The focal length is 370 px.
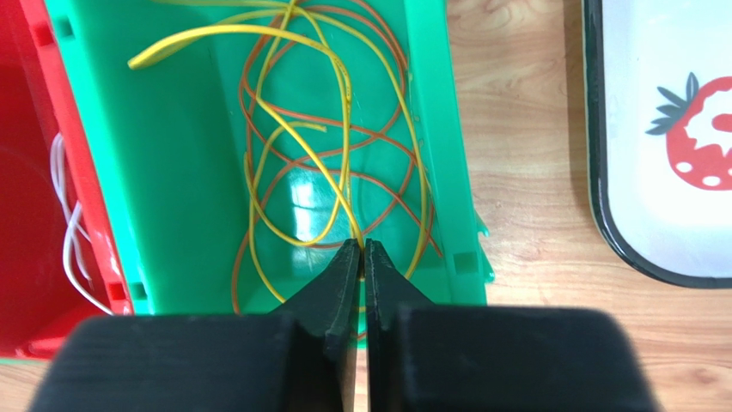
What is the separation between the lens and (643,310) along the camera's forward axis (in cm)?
17.4

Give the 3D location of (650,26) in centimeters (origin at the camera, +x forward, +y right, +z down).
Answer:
(14.9, 11.7, -7.2)

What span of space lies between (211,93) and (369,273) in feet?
0.407

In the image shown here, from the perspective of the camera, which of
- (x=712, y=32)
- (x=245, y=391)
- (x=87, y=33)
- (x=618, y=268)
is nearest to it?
(x=245, y=391)

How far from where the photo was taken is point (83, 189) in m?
0.126

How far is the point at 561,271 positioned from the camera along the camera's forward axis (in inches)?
7.00

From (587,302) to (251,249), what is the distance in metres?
0.170

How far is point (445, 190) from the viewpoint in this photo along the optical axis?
10.3 centimetres

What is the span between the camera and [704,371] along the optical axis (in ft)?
0.570

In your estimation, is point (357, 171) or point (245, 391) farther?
point (357, 171)

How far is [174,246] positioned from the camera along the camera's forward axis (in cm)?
14.1

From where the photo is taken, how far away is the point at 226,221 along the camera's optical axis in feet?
0.577

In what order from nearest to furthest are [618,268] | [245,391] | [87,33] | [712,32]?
[245,391] → [87,33] → [712,32] → [618,268]

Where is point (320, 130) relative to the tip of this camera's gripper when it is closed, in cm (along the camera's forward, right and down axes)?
(3.4, -2.0, -5.4)

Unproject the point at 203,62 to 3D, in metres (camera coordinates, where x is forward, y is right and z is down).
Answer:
(0.171, -0.074, -0.066)

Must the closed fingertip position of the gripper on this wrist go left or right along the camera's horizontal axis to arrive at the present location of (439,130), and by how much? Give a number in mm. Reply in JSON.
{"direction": "right", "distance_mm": 22}

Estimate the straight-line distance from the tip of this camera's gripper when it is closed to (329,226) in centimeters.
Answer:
4.4

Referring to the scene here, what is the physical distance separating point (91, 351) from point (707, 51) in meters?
0.212

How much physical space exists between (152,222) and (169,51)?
2.59 inches

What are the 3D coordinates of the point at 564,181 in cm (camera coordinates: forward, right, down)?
(17.0, 9.4, -1.0)

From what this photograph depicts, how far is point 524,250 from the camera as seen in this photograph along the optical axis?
17.9cm

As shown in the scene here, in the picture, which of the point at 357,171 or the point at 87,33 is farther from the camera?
the point at 357,171

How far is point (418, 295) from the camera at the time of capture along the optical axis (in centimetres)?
9.0

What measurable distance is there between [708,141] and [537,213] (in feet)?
0.235

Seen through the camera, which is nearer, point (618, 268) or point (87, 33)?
point (87, 33)

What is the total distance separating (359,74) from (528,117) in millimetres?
80

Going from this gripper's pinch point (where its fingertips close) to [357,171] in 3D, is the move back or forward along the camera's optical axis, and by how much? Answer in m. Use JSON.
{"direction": "forward", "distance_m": 0.034}
